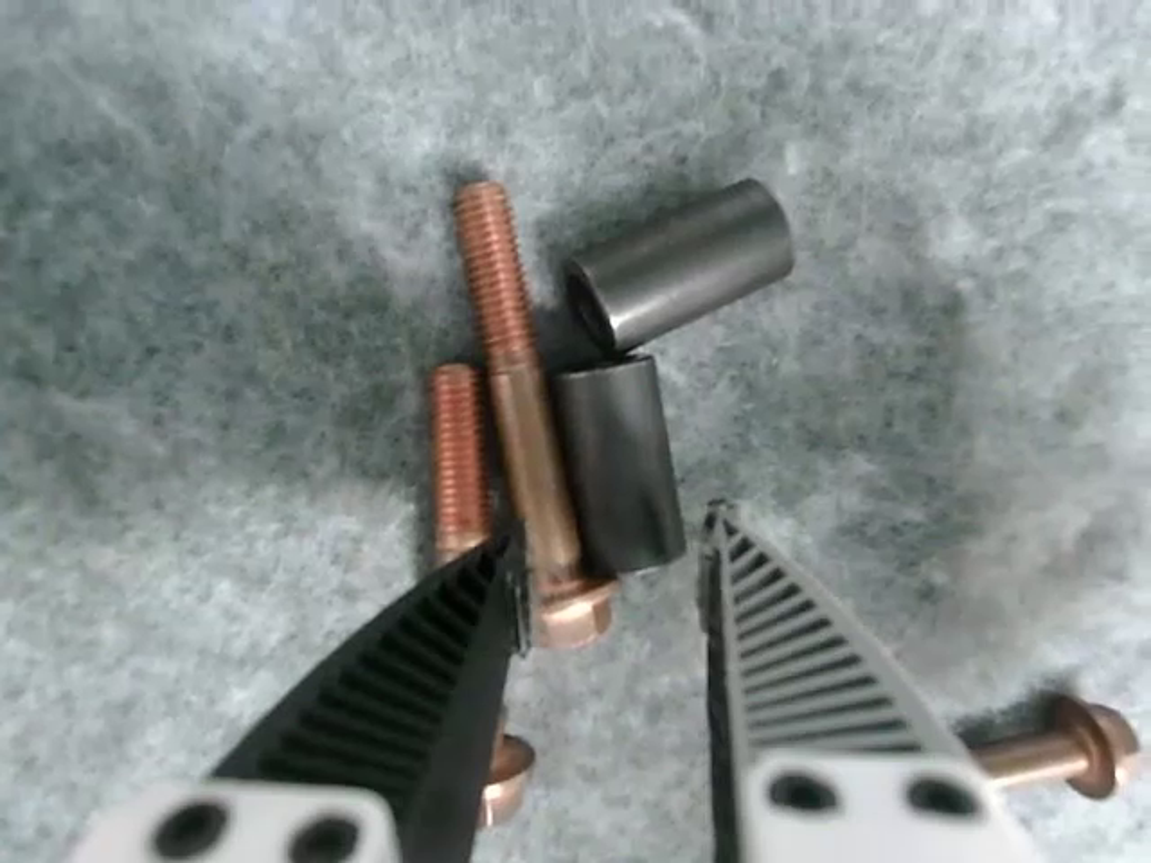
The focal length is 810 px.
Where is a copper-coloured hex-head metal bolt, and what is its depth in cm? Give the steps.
Position in the image: (569, 601)
Opposite edges: (493, 183), (581, 644)
Span in the image = √((581 − 493)² + (644 − 183)²) = 469 px
True span ≈ 7.5 cm
Distance from the camera = focal length × true span ÷ span in the image = 810 × 7.5 ÷ 469 = 13.0 cm
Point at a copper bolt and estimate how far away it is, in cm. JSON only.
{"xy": [457, 414], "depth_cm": 13.0}
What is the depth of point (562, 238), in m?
0.13
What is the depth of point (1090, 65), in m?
0.15
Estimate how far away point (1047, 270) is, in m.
0.15
